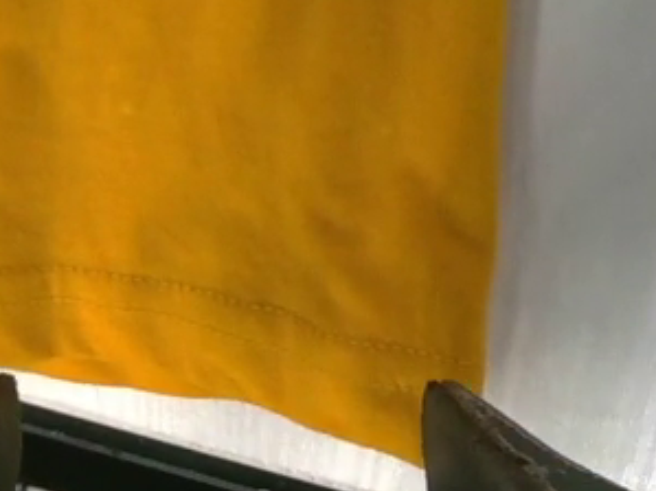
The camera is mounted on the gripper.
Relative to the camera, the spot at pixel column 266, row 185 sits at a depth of 16 cm.
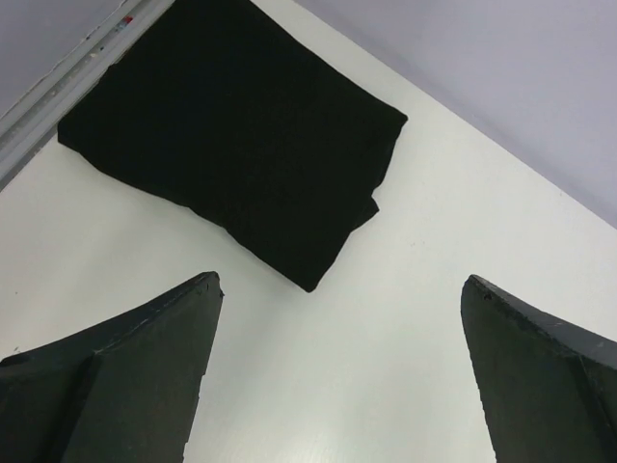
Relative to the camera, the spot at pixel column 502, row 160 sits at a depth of 56 cm.
